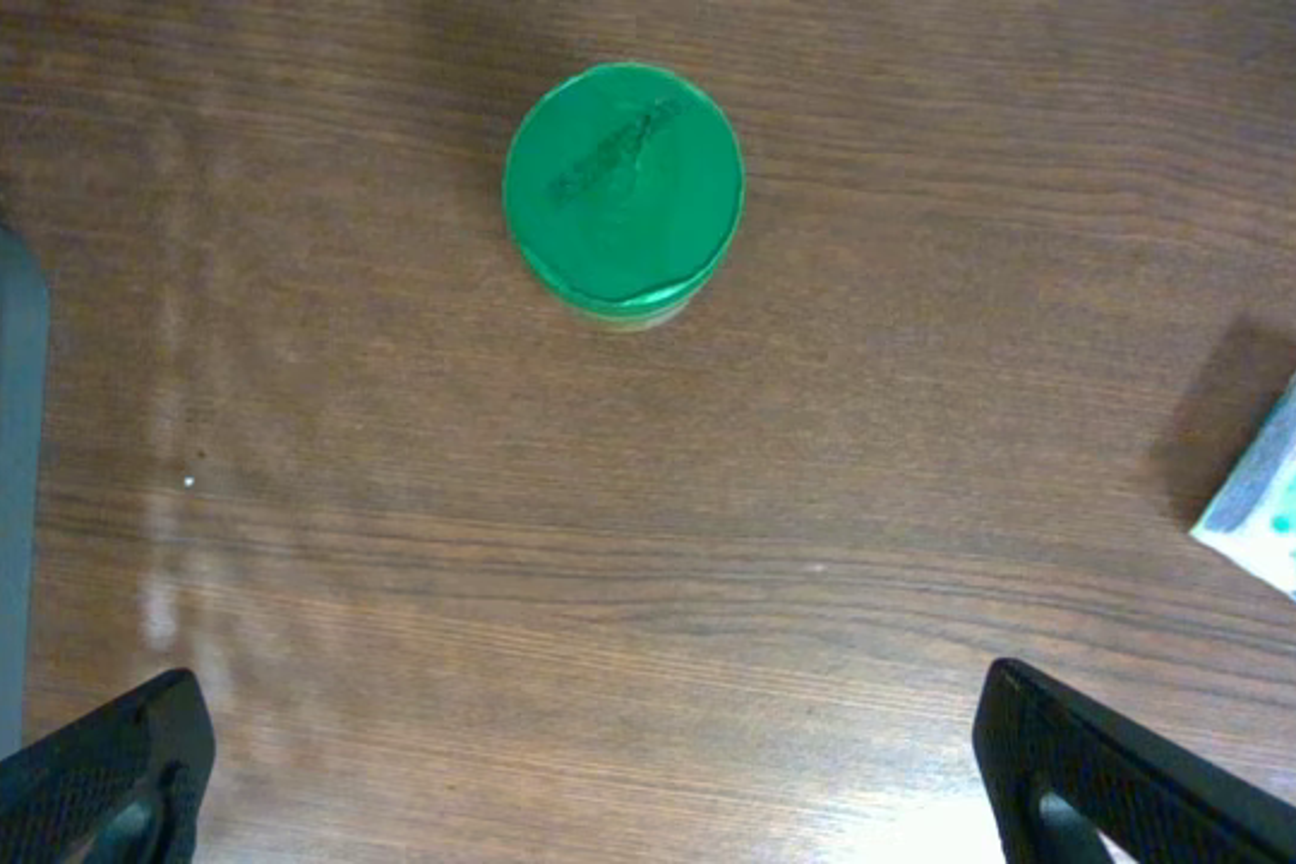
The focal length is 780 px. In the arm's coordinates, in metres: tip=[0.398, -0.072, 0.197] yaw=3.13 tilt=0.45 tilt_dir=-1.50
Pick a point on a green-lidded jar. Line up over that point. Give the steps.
Green-lidded jar: at (622, 183)
Where the gripper would land: (617, 514)
Offset right in the picture ~ 0.002 m
Offset up in the picture ~ 0.100 m
Picture right, in the arm's axes = (cos(yaw), sin(yaw)) = (cos(3.13), sin(3.13)) = (-1.000, 0.012)
Picture up, in the arm's axes = (-sin(yaw), cos(yaw)) = (-0.012, -1.000)
Move = offset right * picture right + offset up * picture up = 0.002 * (-1.000, 0.012) + 0.100 * (-0.012, -1.000) = (-0.003, -0.100) m
New position = tip + move = (0.398, -0.072) + (-0.003, -0.100) = (0.395, -0.172) m
Length of the move = sqrt((-0.003)**2 + (-0.100)**2) = 0.100 m
Lined up before moving (within 0.02 m)? 0.100 >= 0.02, so no
